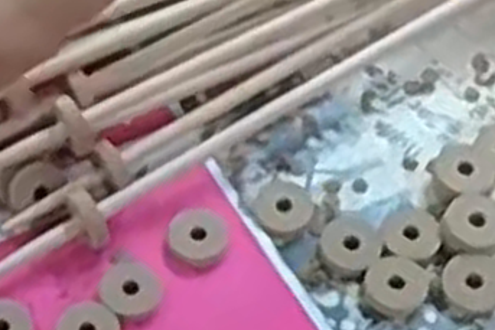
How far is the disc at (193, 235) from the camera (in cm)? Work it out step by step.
Opposite edges: (165, 239), (229, 240)
Real size ~ 3.7 cm
Size in pixels = sqrt((229 - 165)**2 + (240 - 239)**2) = 64 px
Focal length ~ 1060 px
Distance = focal length * real size / size in pixels = 1060 * 3.7 / 64 = 61.3 cm
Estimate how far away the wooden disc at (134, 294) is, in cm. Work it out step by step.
Opposite edges: (107, 269), (155, 311)
Real size ~ 3.6 cm
Size in pixels = sqrt((155 - 107)**2 + (311 - 269)**2) = 64 px
Distance = focal length * real size / size in pixels = 1060 * 3.6 / 64 = 59.6 cm
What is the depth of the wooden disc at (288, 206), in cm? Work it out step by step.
Opposite edges: (253, 209), (316, 209)
Real size ~ 3.8 cm
Size in pixels = 316 - 253 = 63 px
Distance = focal length * real size / size in pixels = 1060 * 3.8 / 63 = 63.9 cm
